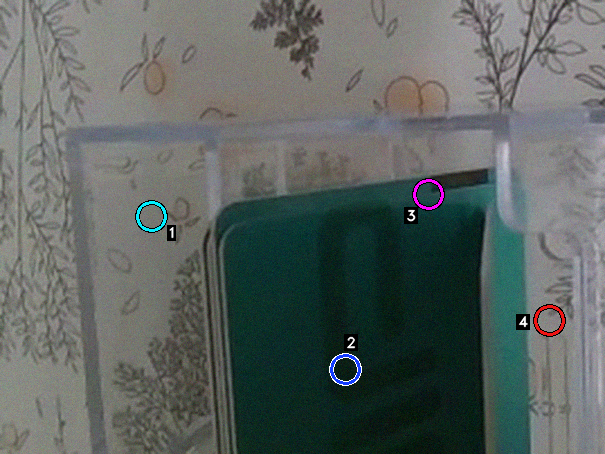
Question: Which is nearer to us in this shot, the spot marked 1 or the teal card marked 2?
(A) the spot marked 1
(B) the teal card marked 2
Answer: (B)

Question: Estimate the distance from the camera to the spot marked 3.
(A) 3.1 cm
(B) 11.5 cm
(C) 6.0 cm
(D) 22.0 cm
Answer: (B)

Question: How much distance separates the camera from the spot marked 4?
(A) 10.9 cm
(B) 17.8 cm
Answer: (B)

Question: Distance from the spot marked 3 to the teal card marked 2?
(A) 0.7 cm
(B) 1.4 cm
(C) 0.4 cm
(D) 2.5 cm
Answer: (D)

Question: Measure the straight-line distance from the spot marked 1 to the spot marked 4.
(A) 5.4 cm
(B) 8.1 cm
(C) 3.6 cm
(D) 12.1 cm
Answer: (D)

